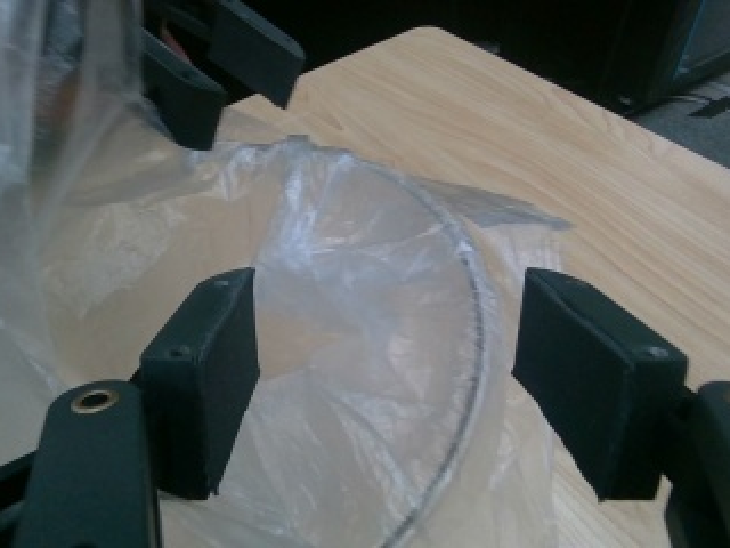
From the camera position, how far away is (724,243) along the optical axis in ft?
1.094

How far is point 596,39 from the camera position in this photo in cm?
124.5

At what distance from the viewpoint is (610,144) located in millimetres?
413

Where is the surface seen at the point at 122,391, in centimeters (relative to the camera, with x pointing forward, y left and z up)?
(6.7, 3.3, -1.6)

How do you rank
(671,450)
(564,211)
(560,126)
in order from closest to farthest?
(671,450), (564,211), (560,126)

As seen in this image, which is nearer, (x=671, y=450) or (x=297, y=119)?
(x=671, y=450)

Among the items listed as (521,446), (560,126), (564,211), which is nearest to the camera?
(521,446)

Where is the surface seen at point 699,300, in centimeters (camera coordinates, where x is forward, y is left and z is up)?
(30.8, -20.4, -1.6)

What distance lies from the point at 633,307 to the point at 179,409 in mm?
307

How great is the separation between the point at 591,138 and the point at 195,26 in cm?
34.5

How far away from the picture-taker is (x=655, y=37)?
3.906 ft

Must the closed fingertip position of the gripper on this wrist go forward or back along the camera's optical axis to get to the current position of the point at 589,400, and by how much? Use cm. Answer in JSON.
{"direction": "back", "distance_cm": 3.4}

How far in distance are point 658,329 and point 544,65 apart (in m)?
1.307

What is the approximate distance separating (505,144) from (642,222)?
0.427 ft

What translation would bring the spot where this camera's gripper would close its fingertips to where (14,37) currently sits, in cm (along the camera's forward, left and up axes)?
(1.4, 9.7, 6.9)

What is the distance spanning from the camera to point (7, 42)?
0.416ft

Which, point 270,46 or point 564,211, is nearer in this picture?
point 270,46

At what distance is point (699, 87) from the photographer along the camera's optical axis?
1.492 metres

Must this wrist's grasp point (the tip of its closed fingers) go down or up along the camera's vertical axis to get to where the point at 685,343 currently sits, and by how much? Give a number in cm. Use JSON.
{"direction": "down", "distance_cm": 3.4}

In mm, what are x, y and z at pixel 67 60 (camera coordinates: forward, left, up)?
(138, 85, 61)

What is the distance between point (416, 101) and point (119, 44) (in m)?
0.385

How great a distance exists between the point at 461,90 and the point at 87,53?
41.2 centimetres

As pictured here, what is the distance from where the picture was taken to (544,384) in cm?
9.3

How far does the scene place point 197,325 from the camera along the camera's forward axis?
78 mm

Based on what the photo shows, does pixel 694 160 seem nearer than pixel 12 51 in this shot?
No

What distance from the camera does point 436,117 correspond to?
0.468m

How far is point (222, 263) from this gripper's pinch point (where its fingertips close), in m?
0.101
